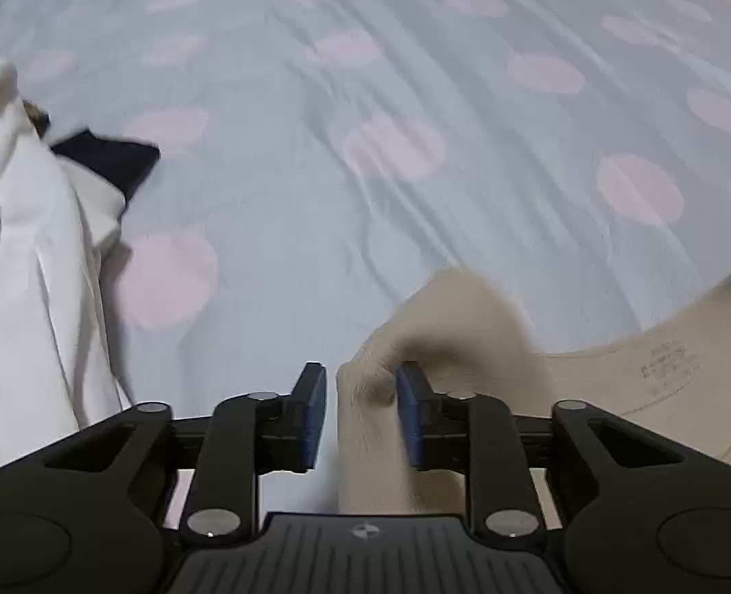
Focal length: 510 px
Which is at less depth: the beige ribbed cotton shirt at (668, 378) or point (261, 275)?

beige ribbed cotton shirt at (668, 378)

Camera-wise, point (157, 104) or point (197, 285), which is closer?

point (197, 285)

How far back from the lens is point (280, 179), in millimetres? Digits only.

326

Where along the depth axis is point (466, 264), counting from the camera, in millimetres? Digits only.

283

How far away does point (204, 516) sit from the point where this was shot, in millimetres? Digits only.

62

